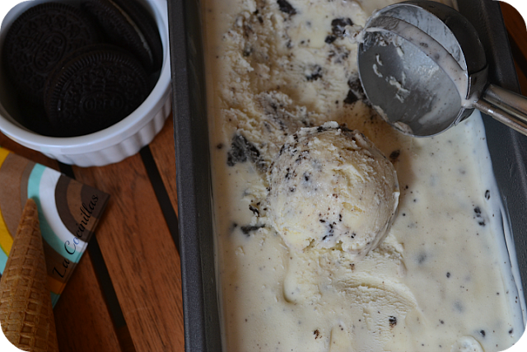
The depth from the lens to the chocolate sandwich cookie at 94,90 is 10.4 in.
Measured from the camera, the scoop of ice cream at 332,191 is 9.0 in away.
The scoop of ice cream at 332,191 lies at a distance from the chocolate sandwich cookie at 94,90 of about 4.5 in.
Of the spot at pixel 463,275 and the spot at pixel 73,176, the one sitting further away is the spot at pixel 73,176.
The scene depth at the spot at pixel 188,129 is 9.2 in.
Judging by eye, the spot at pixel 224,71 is 10.4 in from the camera.
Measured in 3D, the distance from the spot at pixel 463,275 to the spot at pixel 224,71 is 5.2 in.
